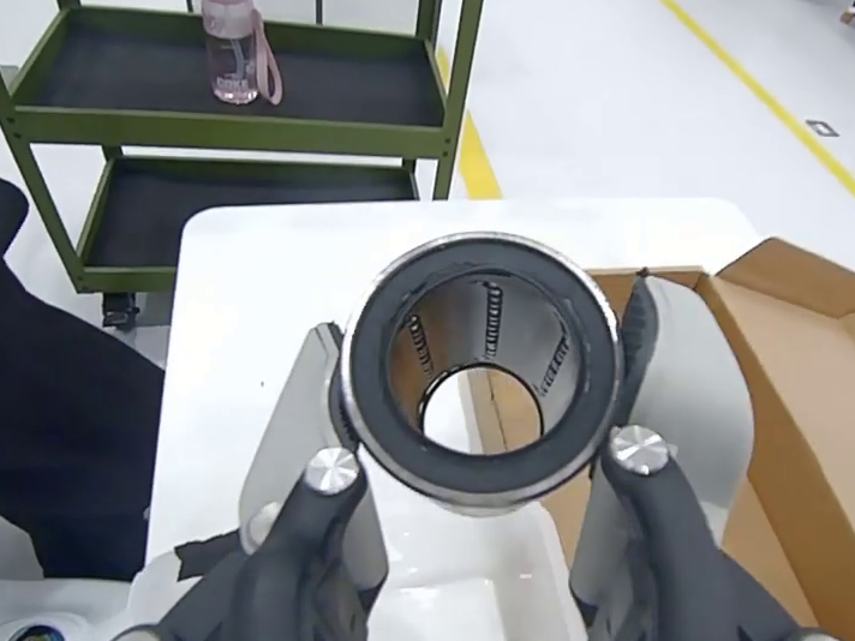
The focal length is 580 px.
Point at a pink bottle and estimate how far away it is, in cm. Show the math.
Pixel: (244, 72)
Opposite edges: (205, 38), (263, 26)
Span in the image = √((263 − 205)² + (38 − 26)²) = 59 px
Physical span ≈ 9.0 cm
Distance = focal length × physical span ÷ span in the image = 580 × 9.0 ÷ 59 = 88.5 cm
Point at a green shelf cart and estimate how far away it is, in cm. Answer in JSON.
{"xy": [117, 82], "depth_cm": 90.8}
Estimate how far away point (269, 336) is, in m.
0.456
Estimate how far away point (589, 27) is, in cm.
253.5
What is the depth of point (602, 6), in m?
2.726
